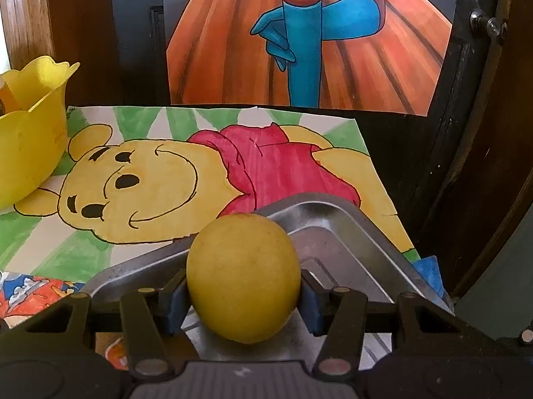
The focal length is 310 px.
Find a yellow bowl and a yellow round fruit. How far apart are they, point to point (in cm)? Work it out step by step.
Yellow bowl: pixel (12, 154), depth ≈ 19.7 cm
Yellow round fruit: pixel (244, 277), depth ≈ 11.9 cm
Difference across the image ≈ 19.6 cm
Depth difference = 19.7 − 11.9 = 7.8 cm
Straight-line distance = √(difference across the image² + depth difference²) = √(19.6² + 7.8²) = 21.1 cm
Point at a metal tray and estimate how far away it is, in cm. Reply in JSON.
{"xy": [340, 245], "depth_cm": 20.1}
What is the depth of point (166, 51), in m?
0.53
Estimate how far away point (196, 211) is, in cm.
25.1
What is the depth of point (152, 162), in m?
0.30
